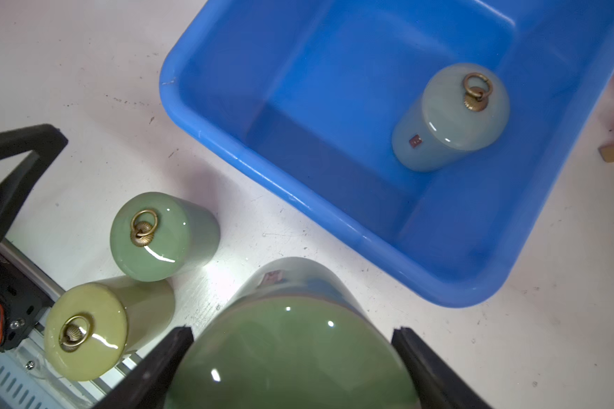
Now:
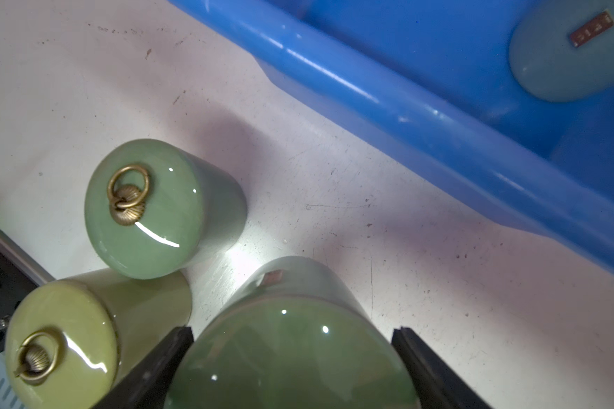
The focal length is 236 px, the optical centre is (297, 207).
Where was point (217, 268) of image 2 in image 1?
[196, 279]
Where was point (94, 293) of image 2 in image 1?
[113, 291]
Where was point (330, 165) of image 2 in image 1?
[280, 206]
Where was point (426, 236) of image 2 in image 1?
[343, 256]
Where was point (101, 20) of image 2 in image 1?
[116, 93]
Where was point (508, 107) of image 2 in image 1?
[394, 173]
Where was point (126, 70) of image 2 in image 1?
[134, 130]
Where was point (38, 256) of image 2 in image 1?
[49, 269]
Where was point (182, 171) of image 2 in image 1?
[178, 213]
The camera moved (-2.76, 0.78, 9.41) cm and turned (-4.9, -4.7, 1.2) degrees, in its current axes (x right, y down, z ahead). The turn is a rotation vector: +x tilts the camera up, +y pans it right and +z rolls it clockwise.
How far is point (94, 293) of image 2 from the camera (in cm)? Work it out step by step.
Same point in image 1: (113, 291)
Lens distortion: small
Without the rotation = (113, 291) rotated by (4.9, 4.7, -1.2) degrees = (148, 268)
Parallax in x = 148 - 94 = 54 px
Pixels from centre = 148 - 297 = -149 px
Depth = (focal length * move right - pixels from centre * move ahead) / parallax = (236 * (-2.76) - (-149) * 9.41) / 54 = (-651.36 - (-1402.09)) / 54 = 750.73 / 54 = 13.9 cm
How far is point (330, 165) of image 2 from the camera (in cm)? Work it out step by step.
Same point in image 1: (280, 206)
Lens distortion: small
Without the rotation = (280, 206) rotated by (4.9, 4.7, -1.2) degrees = (299, 186)
Parallax in x = 299 - 330 = -31 px
Pixels from centre = 299 - 297 = 2 px
Depth = (focal length * move right - pixels from centre * move ahead) / parallax = (236 * (-2.76) - 2 * 9.41) / (-31) = (-651.36 - 18.82) / (-31) = -670.18 / (-31) = 21.6 cm
